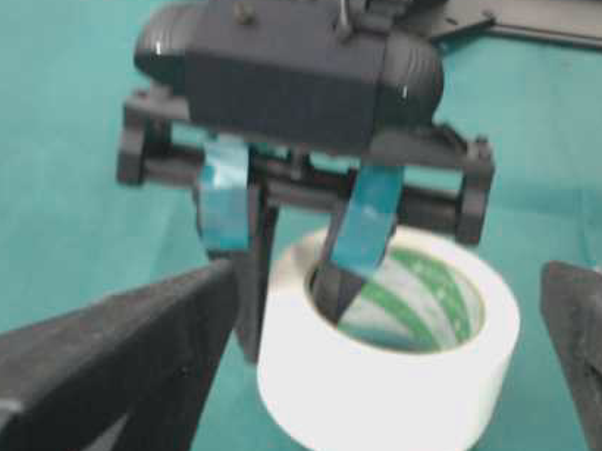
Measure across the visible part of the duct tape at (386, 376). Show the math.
True size ~ 10.7 cm
Edge pixels: (257, 383), (518, 308)
Apparent size = sqrt((518 - 257)**2 + (383 - 308)**2) = 272 px
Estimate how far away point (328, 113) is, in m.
0.299
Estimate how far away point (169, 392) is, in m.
0.137
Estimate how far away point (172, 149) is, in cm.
35.7
